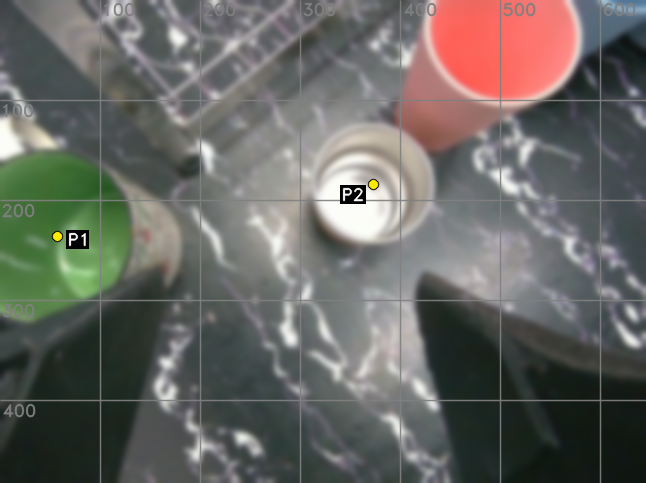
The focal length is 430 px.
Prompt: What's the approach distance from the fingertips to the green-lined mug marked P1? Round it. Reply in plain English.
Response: The green-lined mug marked P1: 12cm.

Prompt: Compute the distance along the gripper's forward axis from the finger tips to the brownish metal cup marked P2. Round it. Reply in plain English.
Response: Looks like 17cm.

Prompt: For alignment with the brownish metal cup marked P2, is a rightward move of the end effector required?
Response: yes

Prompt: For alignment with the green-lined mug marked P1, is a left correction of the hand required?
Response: yes

